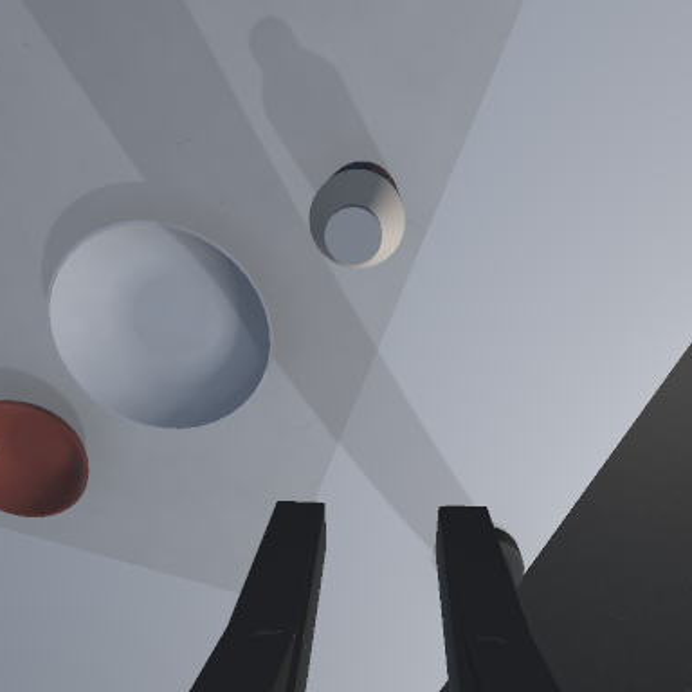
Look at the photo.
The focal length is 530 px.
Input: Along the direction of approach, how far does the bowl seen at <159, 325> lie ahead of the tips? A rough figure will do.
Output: 35 centimetres
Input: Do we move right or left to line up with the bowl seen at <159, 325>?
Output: left
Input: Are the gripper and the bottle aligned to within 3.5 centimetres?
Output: yes
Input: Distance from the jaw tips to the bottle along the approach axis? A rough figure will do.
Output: 20 centimetres
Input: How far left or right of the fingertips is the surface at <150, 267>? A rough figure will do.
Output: 20 centimetres to the left
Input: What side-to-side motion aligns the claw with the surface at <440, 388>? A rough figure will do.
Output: 5 centimetres to the right
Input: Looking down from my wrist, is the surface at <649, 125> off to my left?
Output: no
